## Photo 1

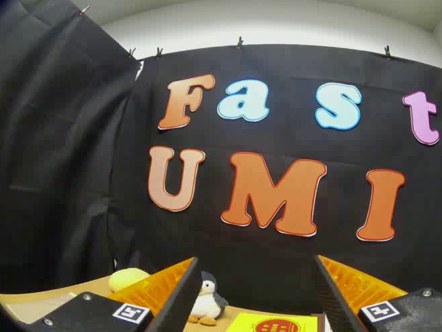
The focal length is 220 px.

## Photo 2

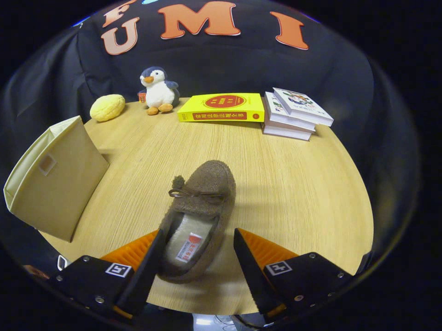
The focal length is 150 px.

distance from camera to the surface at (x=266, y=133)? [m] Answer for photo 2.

0.413

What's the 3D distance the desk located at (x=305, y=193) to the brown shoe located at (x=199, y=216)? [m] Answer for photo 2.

0.224

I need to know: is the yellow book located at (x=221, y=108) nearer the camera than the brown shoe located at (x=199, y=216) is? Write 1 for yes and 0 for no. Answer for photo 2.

0

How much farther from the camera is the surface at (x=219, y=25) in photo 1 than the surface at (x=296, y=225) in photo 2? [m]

0.880

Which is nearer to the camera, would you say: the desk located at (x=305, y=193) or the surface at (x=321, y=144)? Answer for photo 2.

desk located at (x=305, y=193)

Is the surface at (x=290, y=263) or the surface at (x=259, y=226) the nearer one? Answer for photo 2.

surface at (x=290, y=263)

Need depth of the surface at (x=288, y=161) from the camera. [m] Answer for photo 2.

0.337

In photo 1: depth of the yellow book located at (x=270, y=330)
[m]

0.437

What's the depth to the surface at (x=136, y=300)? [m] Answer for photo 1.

0.086

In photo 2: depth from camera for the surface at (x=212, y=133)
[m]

0.407

